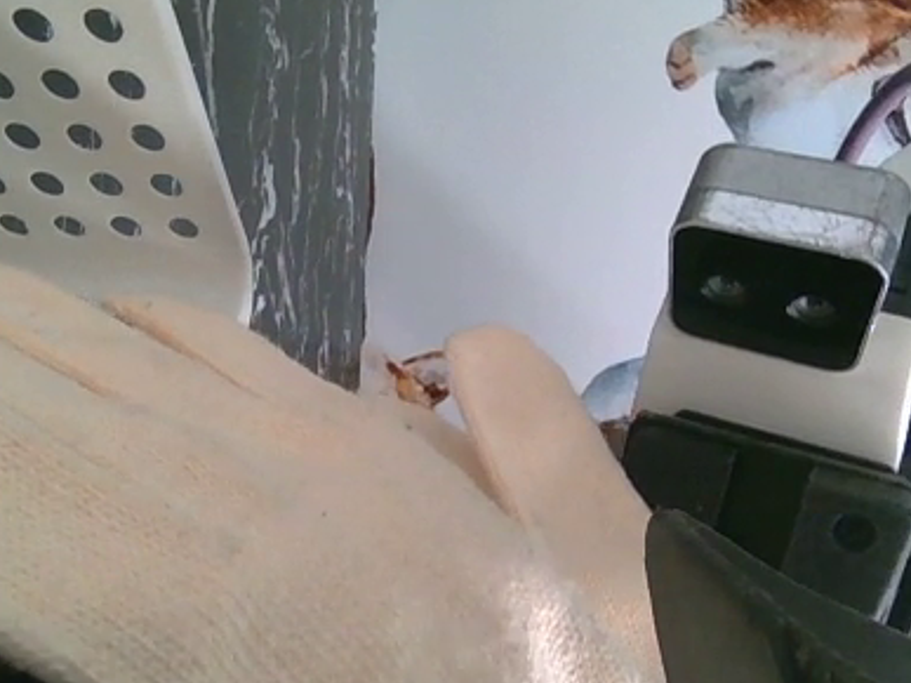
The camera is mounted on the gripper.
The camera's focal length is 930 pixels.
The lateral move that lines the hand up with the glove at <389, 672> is 0.4 centimetres to the left.
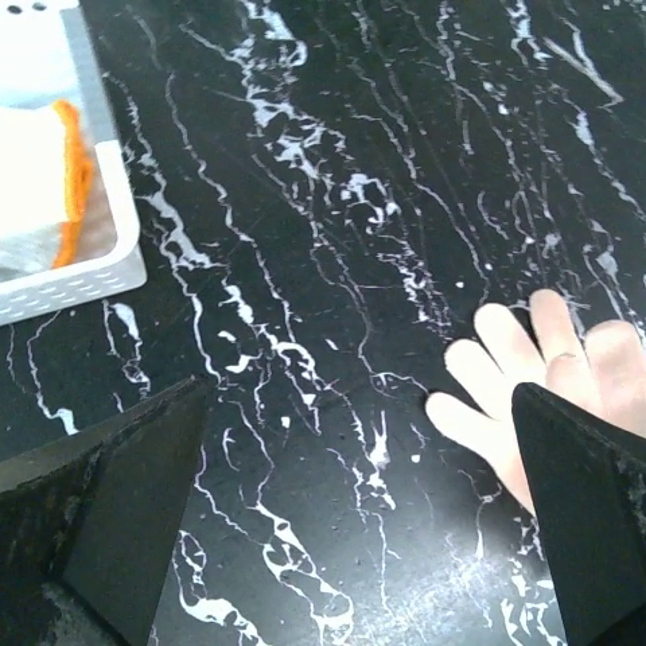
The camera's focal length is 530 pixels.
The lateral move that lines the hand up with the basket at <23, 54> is 22.7 centimetres to the left.
